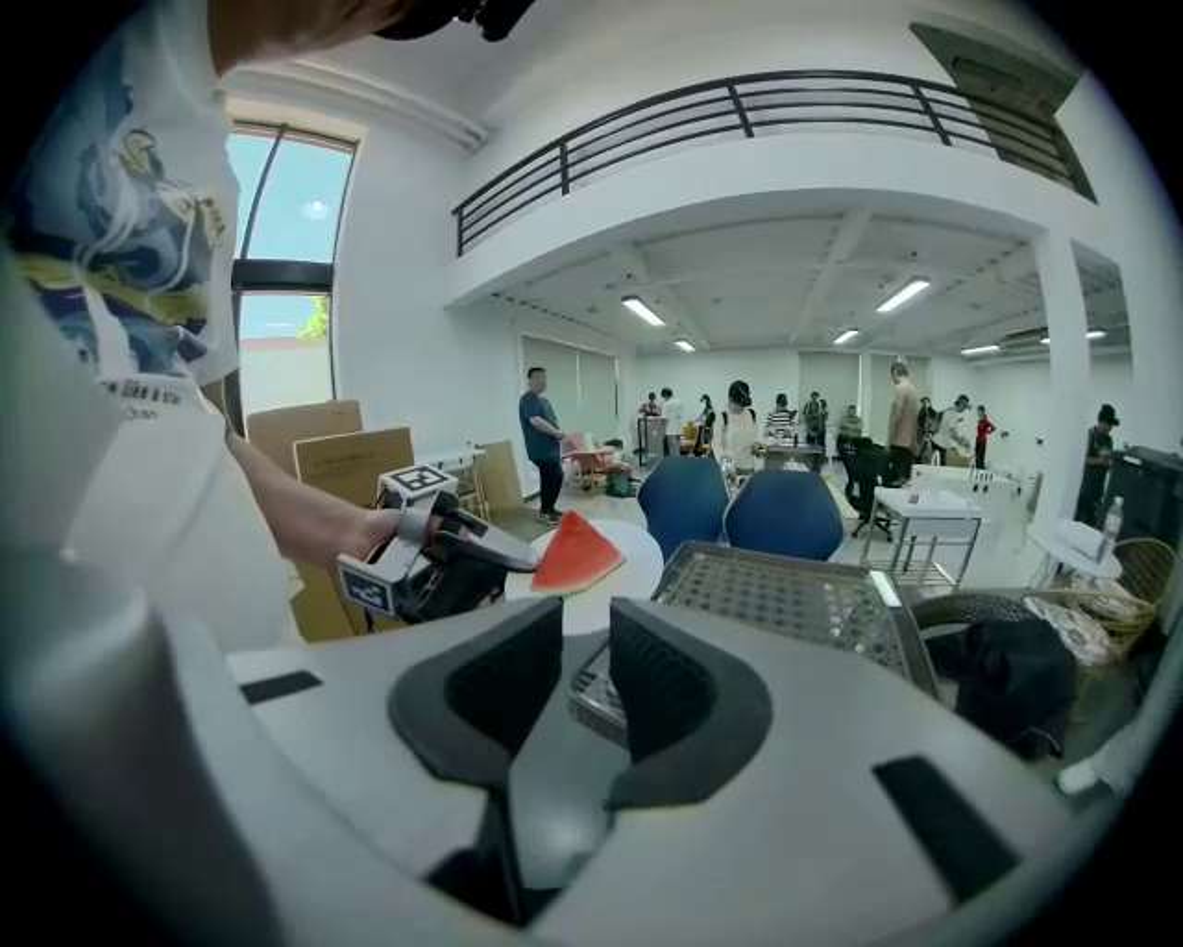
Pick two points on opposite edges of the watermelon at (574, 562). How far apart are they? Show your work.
True size ≈ 5.7 cm
Edge pixels: (545, 546), (602, 577)
Apparent size = √((602 − 545)² + (577 − 546)²) = 65 px
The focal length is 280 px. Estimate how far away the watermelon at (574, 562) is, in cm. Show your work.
Depth = focal length × true size ÷ apparent size = 280 × 5.7 ÷ 65 = 24.6 cm
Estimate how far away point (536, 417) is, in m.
2.679
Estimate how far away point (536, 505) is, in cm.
358.3
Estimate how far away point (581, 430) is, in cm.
520.4
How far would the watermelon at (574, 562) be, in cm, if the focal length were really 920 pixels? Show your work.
Depth = focal length × true size ÷ apparent size = 920 × 5.7 ÷ 65 = 80.7 cm
